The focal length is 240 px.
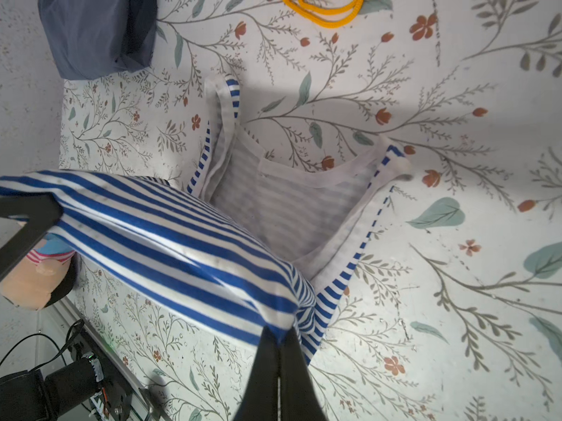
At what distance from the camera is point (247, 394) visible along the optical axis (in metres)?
0.063

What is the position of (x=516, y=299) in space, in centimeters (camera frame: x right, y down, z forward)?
(15.0, 5.3, 15.1)

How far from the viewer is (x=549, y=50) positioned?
5.44 inches

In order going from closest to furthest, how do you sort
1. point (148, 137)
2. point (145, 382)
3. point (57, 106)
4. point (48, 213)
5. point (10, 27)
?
1. point (48, 213)
2. point (148, 137)
3. point (145, 382)
4. point (10, 27)
5. point (57, 106)

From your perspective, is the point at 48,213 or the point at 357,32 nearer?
the point at 48,213

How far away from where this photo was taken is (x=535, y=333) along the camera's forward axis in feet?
0.486

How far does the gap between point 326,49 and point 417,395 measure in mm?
271

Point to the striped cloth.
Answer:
(171, 236)

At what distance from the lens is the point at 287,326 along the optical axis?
91 millimetres

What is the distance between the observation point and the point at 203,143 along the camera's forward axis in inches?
11.07

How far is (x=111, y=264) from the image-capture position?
0.138 m

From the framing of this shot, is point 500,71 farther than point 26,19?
No

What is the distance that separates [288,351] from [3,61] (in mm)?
709

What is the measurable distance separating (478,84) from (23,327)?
938 millimetres

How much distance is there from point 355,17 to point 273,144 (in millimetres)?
118

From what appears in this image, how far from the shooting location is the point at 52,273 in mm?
395

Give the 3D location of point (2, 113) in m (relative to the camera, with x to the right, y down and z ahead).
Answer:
(-0.546, -0.179, 0.454)

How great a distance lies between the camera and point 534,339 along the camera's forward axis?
0.148 m
